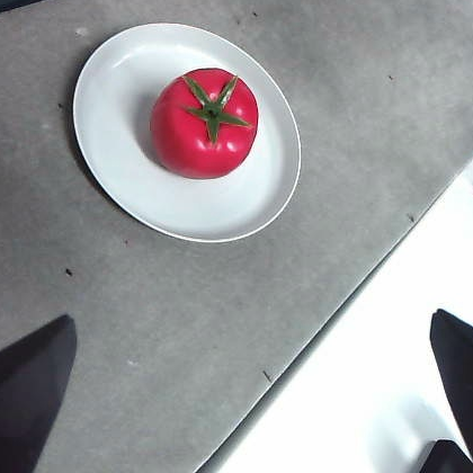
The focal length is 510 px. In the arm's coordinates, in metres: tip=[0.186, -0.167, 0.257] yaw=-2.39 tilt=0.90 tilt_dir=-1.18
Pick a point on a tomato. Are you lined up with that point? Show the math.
Tomato: pixel (204, 124)
Spot straight below the gripper: (102, 409)
Gap right in the image: about 0.036 m
Gap up in the image: about 0.180 m
Image right, in the arm's axes = (cos(yaw), sin(yaw)) = (cos(-2.39), sin(-2.39)) = (-0.731, -0.683)
Image up, in the arm's axes = (-sin(yaw), cos(yaw)) = (0.683, -0.731)
Move = gap right * image right + gap up * image up = 0.036 * (-0.731, -0.683) + 0.180 * (0.683, -0.731) = (0.097, -0.156) m
Goal = tip + move = (0.186, -0.167) + (0.097, -0.156) = (0.283, -0.323) m
Distance to move = sqrt(0.097^2 + (-0.156)^2) = 0.184 m
Lined up (within 0.02 m)? 0.184 >= 0.02, so no
